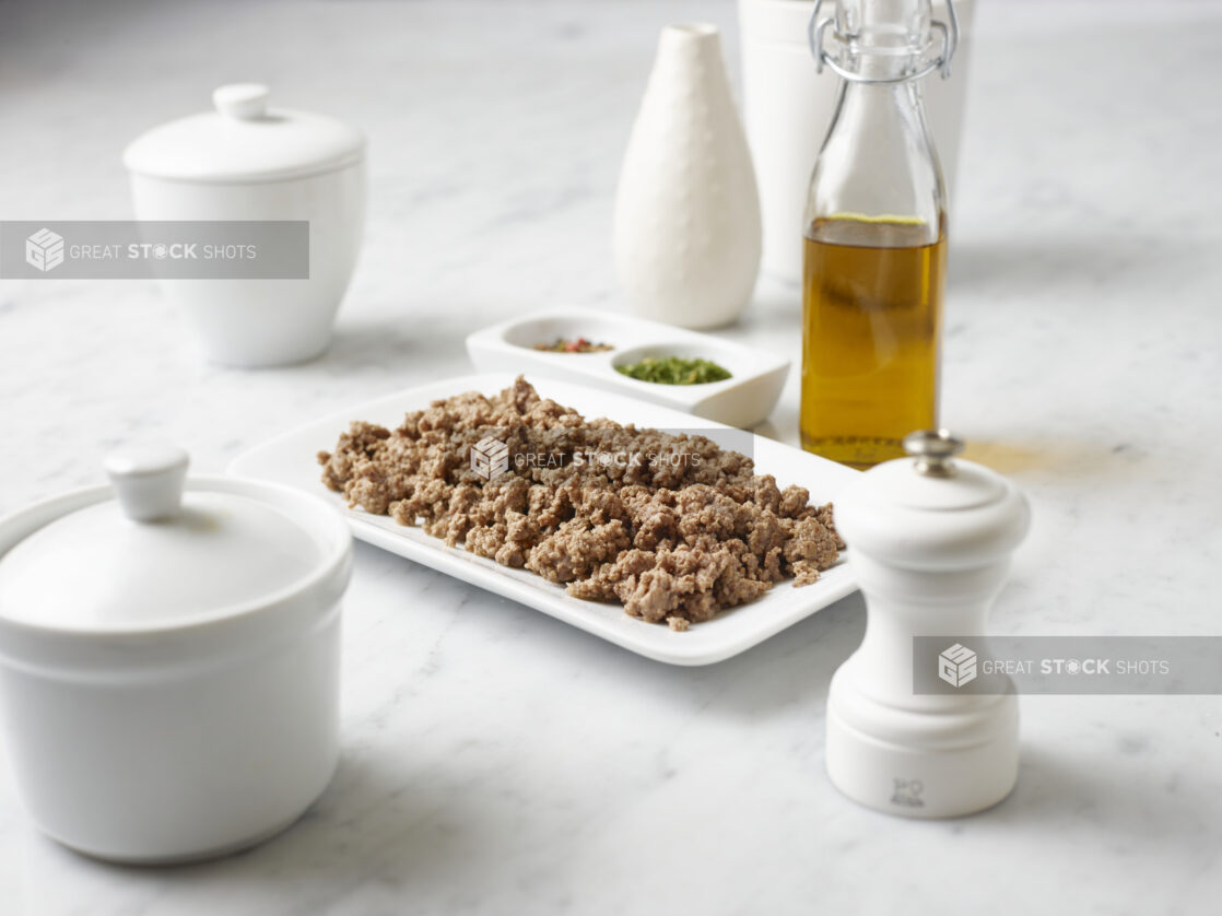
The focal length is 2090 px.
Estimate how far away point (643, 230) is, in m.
0.895
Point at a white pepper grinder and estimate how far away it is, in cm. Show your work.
Pixel: (911, 595)
Endpoints: (914, 814), (936, 430)
Apparent span = √((936 - 914)² + (814 - 430)²) = 385 px
Actual span ≈ 10.3 cm
Depth = focal length × actual span / apparent span = 2090 × 10.3 / 385 = 55.9 cm
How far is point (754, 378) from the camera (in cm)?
80.1
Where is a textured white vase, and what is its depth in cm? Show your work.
Pixel: (688, 190)
Endpoints: (688, 27), (688, 325)
Apparent span = 325 - 27 = 298 px
Actual span ≈ 12.6 cm
Depth = focal length × actual span / apparent span = 2090 × 12.6 / 298 = 88.4 cm
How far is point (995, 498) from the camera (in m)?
0.545
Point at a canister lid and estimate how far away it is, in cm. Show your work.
Pixel: (244, 142)
Endpoints: (124, 152), (363, 137)
Apparent span = √((363 - 124)² + (152 - 137)²) = 239 px
Actual span ≈ 9.7 cm
Depth = focal length × actual span / apparent span = 2090 × 9.7 / 239 = 84.8 cm
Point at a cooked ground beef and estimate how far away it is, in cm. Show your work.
Pixel: (589, 505)
Endpoints: (321, 454), (835, 560)
Apparent span = √((835 - 321)² + (560 - 454)²) = 525 px
Actual span ≈ 17.0 cm
Depth = focal length × actual span / apparent span = 2090 × 17.0 / 525 = 67.7 cm
